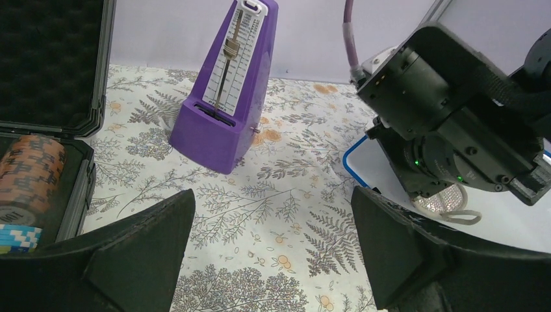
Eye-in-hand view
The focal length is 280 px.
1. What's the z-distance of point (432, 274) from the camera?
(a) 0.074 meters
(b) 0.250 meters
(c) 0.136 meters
(a) 0.074 meters
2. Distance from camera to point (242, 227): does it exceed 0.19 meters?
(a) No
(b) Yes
(b) Yes
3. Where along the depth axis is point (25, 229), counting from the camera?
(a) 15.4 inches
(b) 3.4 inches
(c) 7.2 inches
(c) 7.2 inches
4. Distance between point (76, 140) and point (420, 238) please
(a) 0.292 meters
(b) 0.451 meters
(a) 0.292 meters
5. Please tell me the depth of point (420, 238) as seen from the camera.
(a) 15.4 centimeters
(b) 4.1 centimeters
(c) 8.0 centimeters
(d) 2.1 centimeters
(c) 8.0 centimeters
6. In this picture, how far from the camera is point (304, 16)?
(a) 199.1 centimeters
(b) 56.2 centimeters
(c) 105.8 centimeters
(b) 56.2 centimeters
